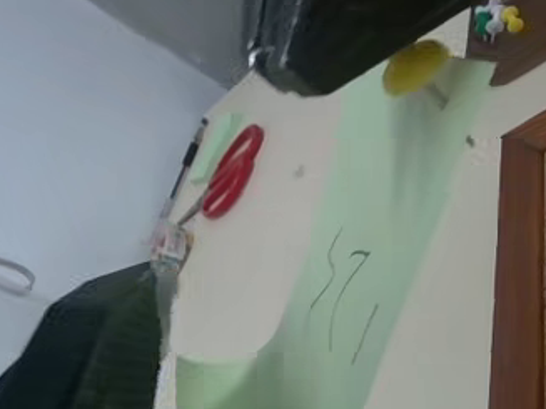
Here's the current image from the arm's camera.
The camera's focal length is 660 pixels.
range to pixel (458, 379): 22.7 centimeters
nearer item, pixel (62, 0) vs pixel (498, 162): Pixel (498, 162)
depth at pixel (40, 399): 6.4 centimeters
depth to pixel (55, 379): 6.6 centimeters
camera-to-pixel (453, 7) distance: 8.4 centimeters
